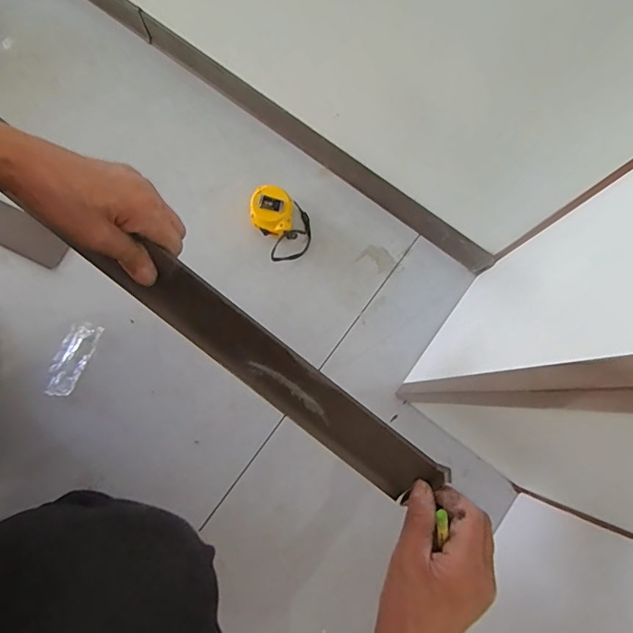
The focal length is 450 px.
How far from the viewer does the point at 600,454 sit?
0.496 metres

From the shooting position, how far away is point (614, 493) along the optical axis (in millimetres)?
465

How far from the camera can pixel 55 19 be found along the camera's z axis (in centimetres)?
72.4

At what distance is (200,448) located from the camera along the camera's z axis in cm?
60.7

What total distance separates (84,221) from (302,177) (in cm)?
41.8

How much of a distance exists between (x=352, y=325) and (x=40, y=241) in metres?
0.455

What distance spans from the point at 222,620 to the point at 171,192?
0.578 metres

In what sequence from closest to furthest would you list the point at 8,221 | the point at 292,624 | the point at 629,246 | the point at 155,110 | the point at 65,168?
1. the point at 65,168
2. the point at 629,246
3. the point at 292,624
4. the point at 8,221
5. the point at 155,110

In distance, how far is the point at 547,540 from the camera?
0.500 m

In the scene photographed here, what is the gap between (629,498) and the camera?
0.452 m

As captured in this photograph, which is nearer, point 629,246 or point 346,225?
point 629,246

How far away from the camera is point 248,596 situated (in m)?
0.570

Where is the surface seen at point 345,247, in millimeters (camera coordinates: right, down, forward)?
(43, -101, 663)

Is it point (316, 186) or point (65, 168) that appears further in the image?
point (316, 186)

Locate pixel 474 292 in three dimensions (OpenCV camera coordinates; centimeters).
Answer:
(22.6, -3.4, 64.7)

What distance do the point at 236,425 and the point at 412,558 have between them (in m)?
0.338

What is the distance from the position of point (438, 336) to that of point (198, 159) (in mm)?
445

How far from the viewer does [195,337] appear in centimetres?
39.4

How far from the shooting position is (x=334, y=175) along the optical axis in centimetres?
68.9

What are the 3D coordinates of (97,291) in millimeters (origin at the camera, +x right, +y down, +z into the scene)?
(-309, -36, 636)

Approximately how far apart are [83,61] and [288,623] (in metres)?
0.879

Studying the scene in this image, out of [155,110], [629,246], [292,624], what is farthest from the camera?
[155,110]
